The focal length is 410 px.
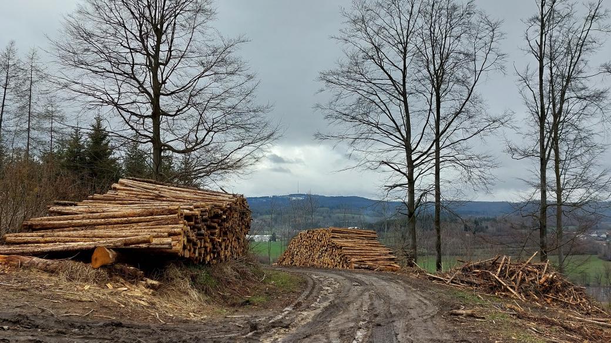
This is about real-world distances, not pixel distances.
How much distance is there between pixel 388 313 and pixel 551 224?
44.1ft

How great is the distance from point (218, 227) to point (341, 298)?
359cm

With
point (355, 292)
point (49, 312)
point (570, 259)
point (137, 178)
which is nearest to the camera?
point (49, 312)

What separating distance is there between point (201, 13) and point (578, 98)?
16.2 m

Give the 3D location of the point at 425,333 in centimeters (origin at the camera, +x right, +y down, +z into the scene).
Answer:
(190, 257, 652)

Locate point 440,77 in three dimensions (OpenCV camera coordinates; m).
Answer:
(6.10, -4.22, 18.53)

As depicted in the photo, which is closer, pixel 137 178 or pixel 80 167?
pixel 137 178

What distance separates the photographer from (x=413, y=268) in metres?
17.8

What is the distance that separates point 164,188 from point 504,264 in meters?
10.8

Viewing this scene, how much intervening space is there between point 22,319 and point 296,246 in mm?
22889

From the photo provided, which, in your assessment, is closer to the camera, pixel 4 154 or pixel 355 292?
pixel 355 292

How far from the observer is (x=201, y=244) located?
9.59 metres

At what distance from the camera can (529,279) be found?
39.6ft

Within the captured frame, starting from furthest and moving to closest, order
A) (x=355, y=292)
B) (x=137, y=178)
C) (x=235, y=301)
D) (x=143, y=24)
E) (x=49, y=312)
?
(x=143, y=24), (x=137, y=178), (x=355, y=292), (x=235, y=301), (x=49, y=312)

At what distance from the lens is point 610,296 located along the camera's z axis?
111 ft

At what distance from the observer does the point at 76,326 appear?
5.03 meters

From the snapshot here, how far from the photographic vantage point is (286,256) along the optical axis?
28547 millimetres

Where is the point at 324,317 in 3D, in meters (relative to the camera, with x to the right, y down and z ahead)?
(0.35, 2.67, 7.53)

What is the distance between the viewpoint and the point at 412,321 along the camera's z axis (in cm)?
738

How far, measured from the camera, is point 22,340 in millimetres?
4176

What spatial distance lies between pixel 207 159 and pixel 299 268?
305 inches

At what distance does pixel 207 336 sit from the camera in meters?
5.67

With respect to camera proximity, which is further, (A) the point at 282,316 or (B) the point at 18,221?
(B) the point at 18,221
